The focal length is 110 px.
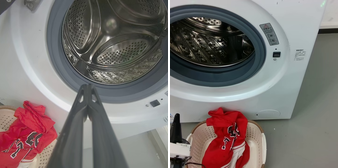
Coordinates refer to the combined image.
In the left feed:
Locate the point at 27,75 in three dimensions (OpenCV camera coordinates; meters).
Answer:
(-0.169, -0.026, 0.351)

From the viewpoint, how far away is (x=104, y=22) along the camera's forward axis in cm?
58.0

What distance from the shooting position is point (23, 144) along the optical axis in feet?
1.298

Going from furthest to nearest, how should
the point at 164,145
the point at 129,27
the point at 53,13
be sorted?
the point at 164,145, the point at 129,27, the point at 53,13

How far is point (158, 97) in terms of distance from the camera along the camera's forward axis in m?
0.330

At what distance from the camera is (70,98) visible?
406 millimetres

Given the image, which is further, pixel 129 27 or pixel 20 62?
pixel 129 27

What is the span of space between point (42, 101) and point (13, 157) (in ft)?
0.581

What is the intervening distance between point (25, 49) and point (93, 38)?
1.377 feet

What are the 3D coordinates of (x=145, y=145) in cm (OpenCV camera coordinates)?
(68.5, 69.4, 126.7)

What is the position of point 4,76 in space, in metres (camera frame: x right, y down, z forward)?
(-0.253, -0.026, 0.373)

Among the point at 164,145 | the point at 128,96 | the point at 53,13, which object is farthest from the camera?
the point at 164,145

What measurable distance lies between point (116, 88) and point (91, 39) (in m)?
0.373

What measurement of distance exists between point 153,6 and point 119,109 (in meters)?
0.485

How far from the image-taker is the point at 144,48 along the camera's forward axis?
2.076ft

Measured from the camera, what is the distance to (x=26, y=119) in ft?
1.280

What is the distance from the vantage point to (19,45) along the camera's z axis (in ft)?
1.012

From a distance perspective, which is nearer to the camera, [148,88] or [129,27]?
[148,88]

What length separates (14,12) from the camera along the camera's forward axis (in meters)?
0.259

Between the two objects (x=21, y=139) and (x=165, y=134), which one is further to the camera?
(x=165, y=134)

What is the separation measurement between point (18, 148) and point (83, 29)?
23.55 inches

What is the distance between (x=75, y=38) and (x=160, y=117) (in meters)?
0.567

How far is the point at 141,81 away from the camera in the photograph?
14.52 inches
